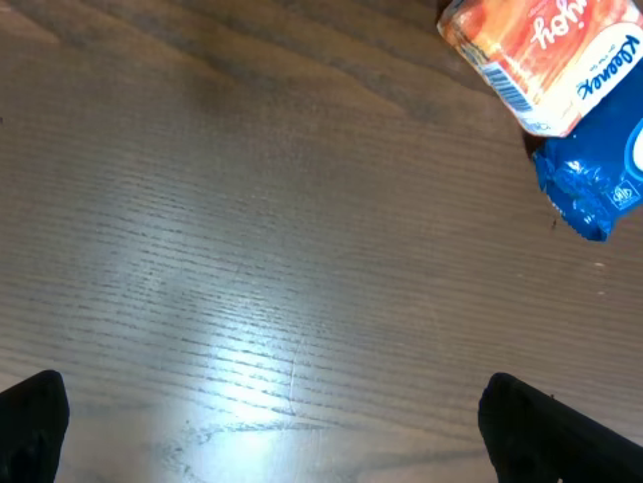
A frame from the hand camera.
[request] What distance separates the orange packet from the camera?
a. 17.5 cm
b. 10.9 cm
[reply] a
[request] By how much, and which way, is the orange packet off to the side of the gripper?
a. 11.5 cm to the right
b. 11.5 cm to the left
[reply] a
